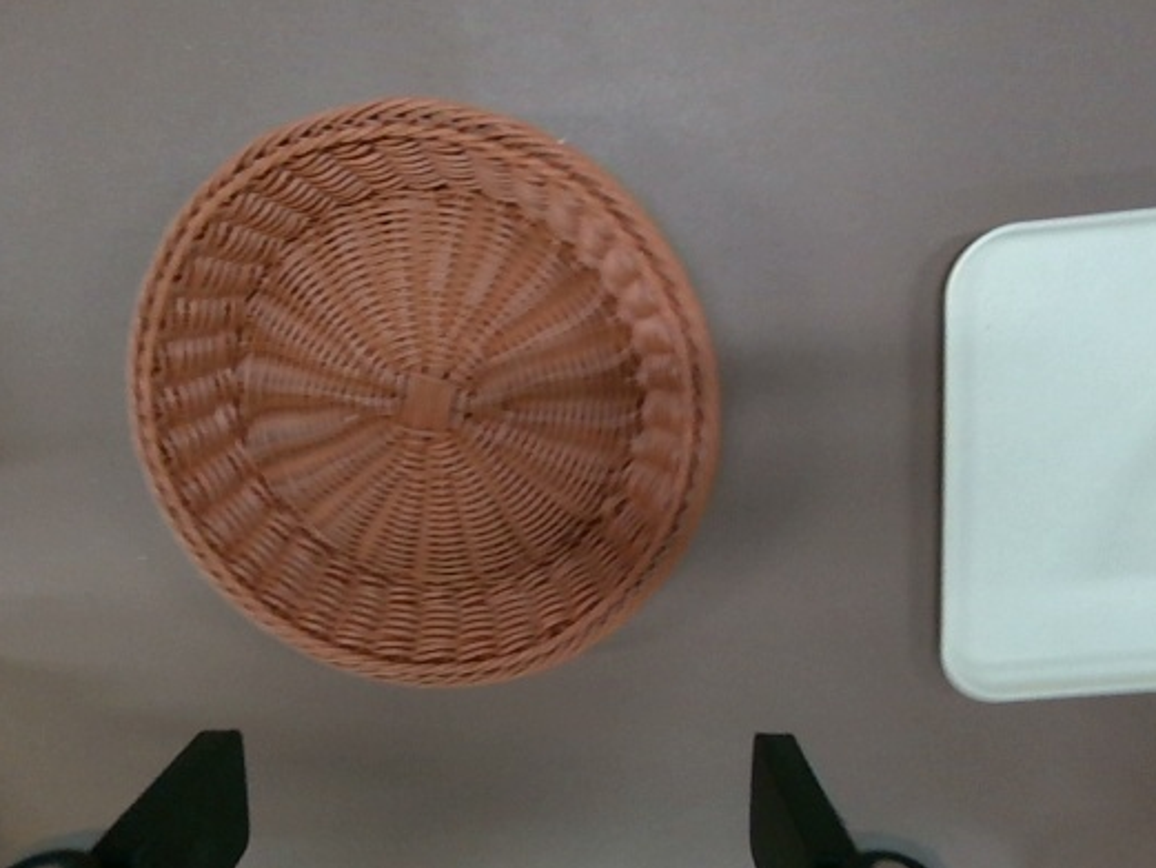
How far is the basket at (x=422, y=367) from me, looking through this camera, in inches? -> Approximately 17.9 inches.
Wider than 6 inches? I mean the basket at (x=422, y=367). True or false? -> True.
